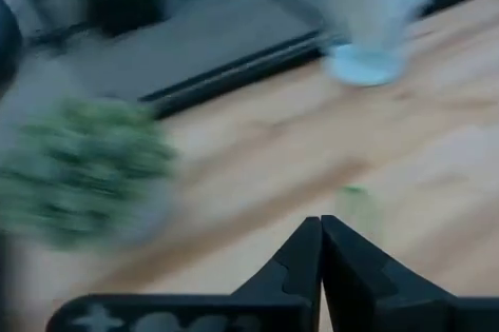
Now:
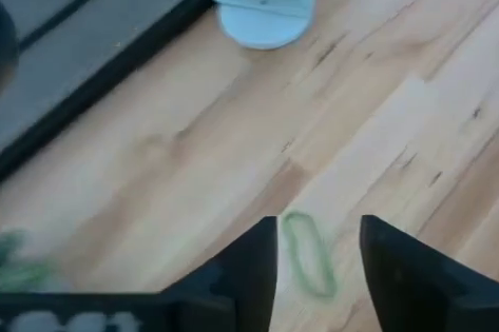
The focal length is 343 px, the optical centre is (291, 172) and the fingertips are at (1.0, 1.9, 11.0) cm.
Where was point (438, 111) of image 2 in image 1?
[489, 148]
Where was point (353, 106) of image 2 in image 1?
[418, 132]
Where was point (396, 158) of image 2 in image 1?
[444, 172]
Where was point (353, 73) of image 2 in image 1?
[423, 112]
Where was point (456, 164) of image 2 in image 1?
[497, 186]
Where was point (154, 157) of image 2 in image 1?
[254, 134]
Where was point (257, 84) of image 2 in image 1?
[344, 105]
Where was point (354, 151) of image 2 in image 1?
[411, 160]
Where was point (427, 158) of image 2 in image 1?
[471, 177]
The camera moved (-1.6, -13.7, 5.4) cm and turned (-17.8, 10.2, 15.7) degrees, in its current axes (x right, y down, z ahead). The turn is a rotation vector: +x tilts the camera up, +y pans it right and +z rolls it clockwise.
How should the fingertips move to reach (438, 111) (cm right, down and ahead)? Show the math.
In image 1: (489, 148)
Lens distortion: small
With the camera's turn undone = (489, 148) rotated by (17.8, -10.2, -15.7) degrees = (401, -4)
Shift in y = -4 − 111 = -115 px
Pixels from centre = -4 − 172 = -176 px
Depth = (focal length × move down − pixels from centre × move ahead) ÷ shift = (343 × (-13.7) − (-176) × 5.4) ÷ (-115) = (-4699.1 − (-950.4)) ÷ (-115) = -3748.7 ÷ (-115) = 32.6 cm
Right of the camera = (x − centre x) × depth ÷ focal length = (438 − 291) × 32.6 ÷ 343 = 14.0 cm
Down from the camera = (y − centre y) × depth ÷ focal length = (111 − 172) × 32.6 ÷ 343 = -5.8 cm
Offset = (right, down, depth) − fingertips = (14.0, -5.8, 32.6) − (1.0, 1.9, 11.0) = (13.0, -7.7, 21.6) cm
Between the fingers? no
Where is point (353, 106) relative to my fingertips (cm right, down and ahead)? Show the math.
In image 1: (418, 132)
Lens distortion: small
With the camera's turn undone = (418, 132) rotated by (17.8, -10.2, -15.7) degrees = (331, -6)
Shift in y = -6 − 106 = -112 px
Pixels from centre = -6 − 172 = -178 px
Depth = (focal length × move down − pixels from centre × move ahead) ÷ shift = (343 × (-13.7) − (-178) × 5.4) ÷ (-112) = (-4699.1 − (-961.2)) ÷ (-112) = -3737.9 ÷ (-112) = 33.4 cm
Right of the camera = (x − centre x) × depth ÷ focal length = (353 − 291) × 33.4 ÷ 343 = 6.0 cm
Down from the camera = (y − centre y) × depth ÷ focal length = (106 − 172) × 33.4 ÷ 343 = -6.4 cm
Offset = (right, down, depth) − fingertips = (6.0, -6.4, 33.4) − (1.0, 1.9, 11.0) = (5.0, -8.3, 22.4) cm
Between the fingers? no
